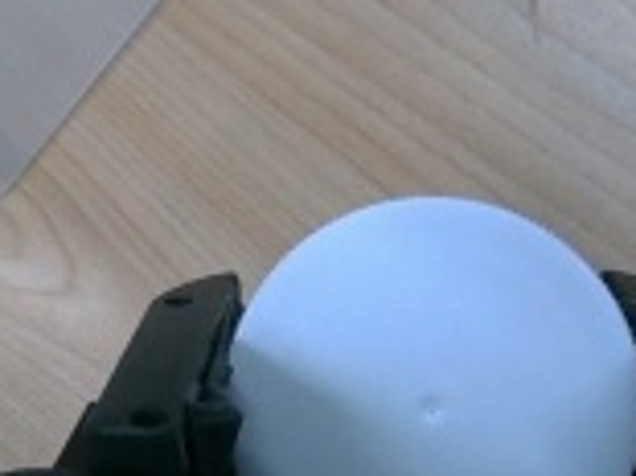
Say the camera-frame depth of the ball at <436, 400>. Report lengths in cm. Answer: Maybe 8.4 centimetres.
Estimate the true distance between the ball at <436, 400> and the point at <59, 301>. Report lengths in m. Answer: Approximately 0.118 metres.
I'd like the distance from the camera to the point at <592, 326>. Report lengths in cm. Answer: It's about 8.6 centimetres away.
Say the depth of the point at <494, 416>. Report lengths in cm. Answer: 8.4 centimetres.
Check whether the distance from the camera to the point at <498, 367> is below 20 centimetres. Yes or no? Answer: Yes
